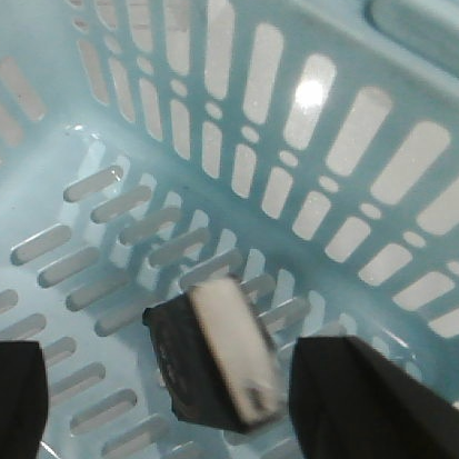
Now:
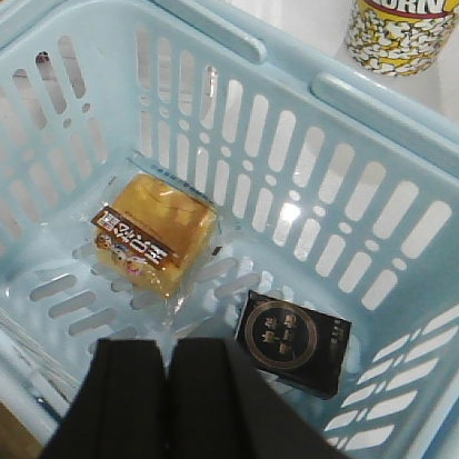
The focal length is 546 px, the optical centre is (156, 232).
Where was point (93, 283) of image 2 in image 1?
[43, 300]
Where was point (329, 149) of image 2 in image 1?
[400, 127]
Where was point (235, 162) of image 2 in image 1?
[229, 129]
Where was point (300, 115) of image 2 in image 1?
[345, 64]
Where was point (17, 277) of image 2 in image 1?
out of view
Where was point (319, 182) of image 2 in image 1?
[375, 173]
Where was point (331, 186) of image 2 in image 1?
[398, 180]
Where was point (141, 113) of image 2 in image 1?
[81, 47]
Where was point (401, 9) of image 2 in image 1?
out of view
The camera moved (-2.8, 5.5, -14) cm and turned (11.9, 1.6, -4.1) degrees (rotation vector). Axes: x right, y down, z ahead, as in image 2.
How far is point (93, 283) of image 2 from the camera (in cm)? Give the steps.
Same point in image 1: (43, 300)
Lens distortion: small
Corrected for the turn = (43, 300) rotated by (-11.9, -1.6, 4.1) degrees = (12, 411)
Disparity in y = 411 − 283 = 128 px
Pixels from centre = 411 − 232 = 179 px
Depth = (focal length × move down − pixels from centre × move ahead) ÷ disparity = (546 × 5.5 − 179 × (-14)) ÷ 128 = (3003 − (-2506)) ÷ 128 = 5509 ÷ 128 = 43.0 cm
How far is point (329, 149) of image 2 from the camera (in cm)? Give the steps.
Same point in image 1: (400, 127)
Lens distortion: small
Corrected for the turn = (400, 127) rotated by (-11.9, -1.6, 4.1) degrees = (381, 259)
Disparity in y = 259 − 149 = 110 px
Pixels from centre = 259 − 232 = 27 px
Depth = (focal length × move down − pixels from centre × move ahead) ÷ disparity = (546 × 5.5 − 27 × (-14)) ÷ 110 = (3003 − (-378)) ÷ 110 = 3381 ÷ 110 = 30.7 cm
